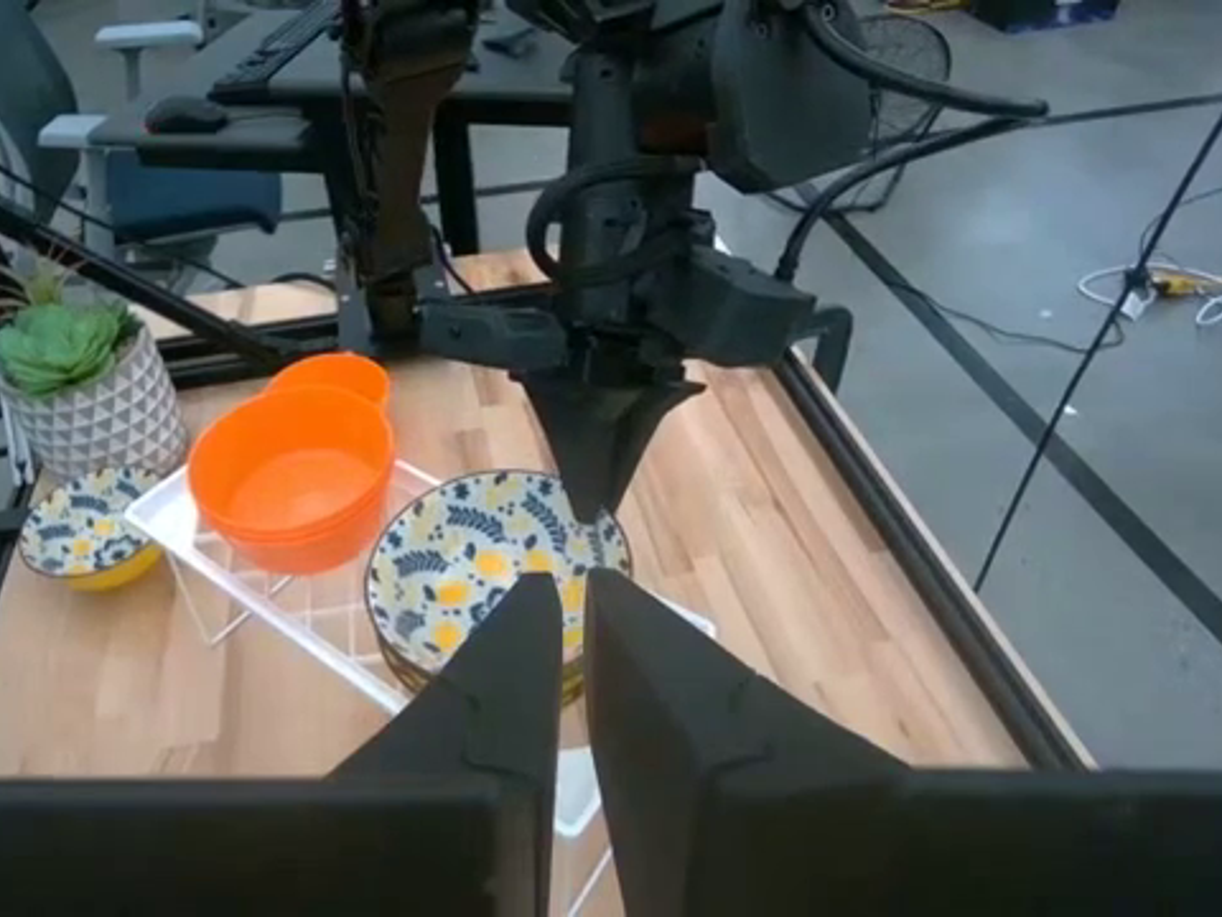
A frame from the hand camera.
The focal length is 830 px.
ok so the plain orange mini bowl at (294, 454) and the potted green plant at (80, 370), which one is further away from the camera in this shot I think the potted green plant.
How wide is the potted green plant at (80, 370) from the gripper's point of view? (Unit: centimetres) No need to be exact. It's about 13 centimetres across.
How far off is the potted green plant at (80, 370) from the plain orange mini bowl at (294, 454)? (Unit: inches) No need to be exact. Best guess: 10 inches.
